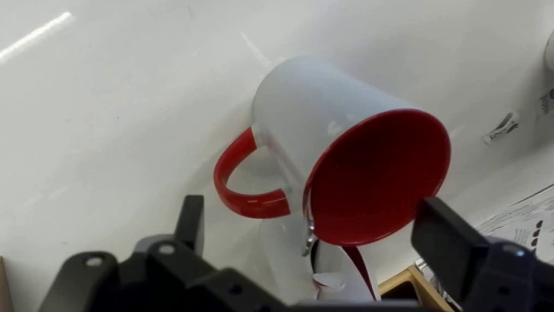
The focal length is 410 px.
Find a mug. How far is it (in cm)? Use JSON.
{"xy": [358, 146], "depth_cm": 27.4}
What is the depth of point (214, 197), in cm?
33.4
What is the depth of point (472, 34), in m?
0.320
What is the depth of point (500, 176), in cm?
42.5
